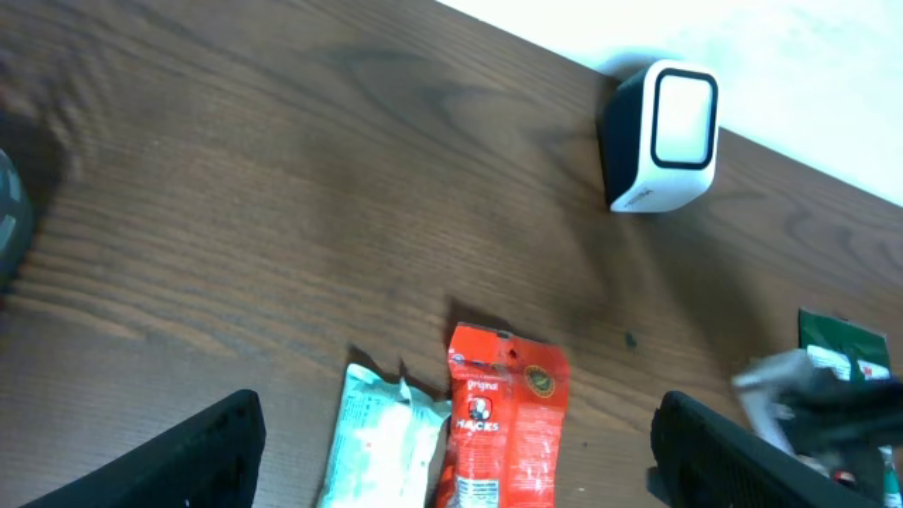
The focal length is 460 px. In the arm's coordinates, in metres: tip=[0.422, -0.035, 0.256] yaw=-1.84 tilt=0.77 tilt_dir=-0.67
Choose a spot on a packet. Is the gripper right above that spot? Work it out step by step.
Packet: pixel (510, 369)
Where the gripper would land: (326, 381)
Gap right in the image ≈ 0.133 m
Gap up in the image ≈ 0.010 m
Image right, in the arm's axes = (cos(yaw), sin(yaw)) = (cos(-1.84), sin(-1.84)) = (-0.266, -0.964)
Image up, in the arm's axes = (-sin(yaw), cos(yaw)) = (0.964, -0.266)
Move = gap right * image right + gap up * image up = 0.133 * (-0.266, -0.964) + 0.010 * (0.964, -0.266) = (-0.026, -0.131) m
New position = tip + move = (0.422, -0.035) + (-0.026, -0.131) = (0.396, -0.166) m
Distance to move = sqrt((-0.026)^2 + (-0.131)^2) = 0.134 m
Lined up (within 0.02 m)? 0.134 >= 0.02, so no
